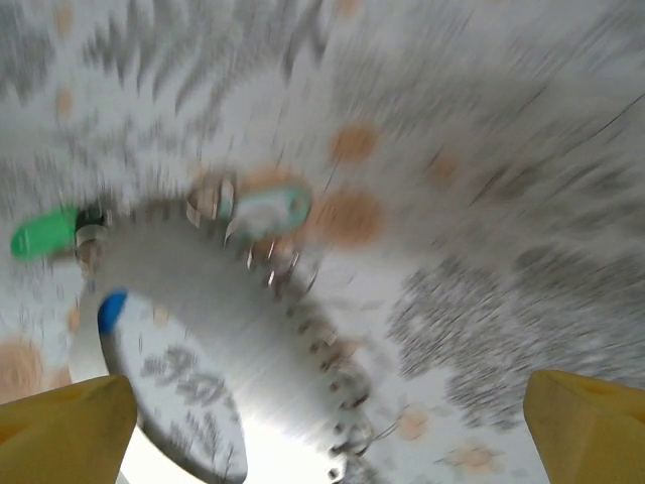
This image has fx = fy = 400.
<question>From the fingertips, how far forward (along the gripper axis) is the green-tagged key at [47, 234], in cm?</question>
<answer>Looks like 13.5 cm.</answer>
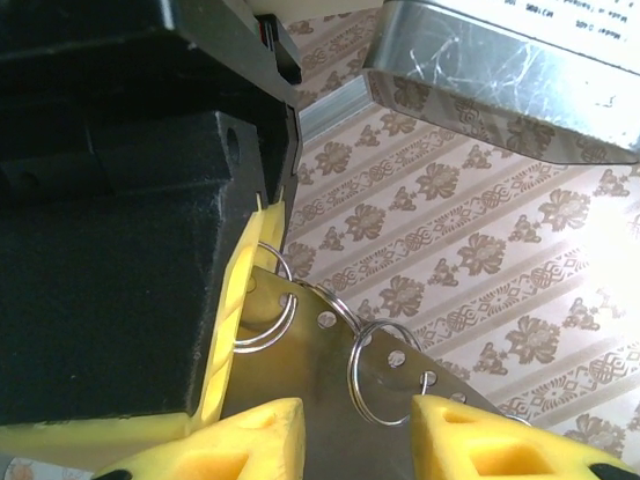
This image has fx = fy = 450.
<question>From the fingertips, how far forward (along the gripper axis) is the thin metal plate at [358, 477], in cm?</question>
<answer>Looks like 0.5 cm.</answer>
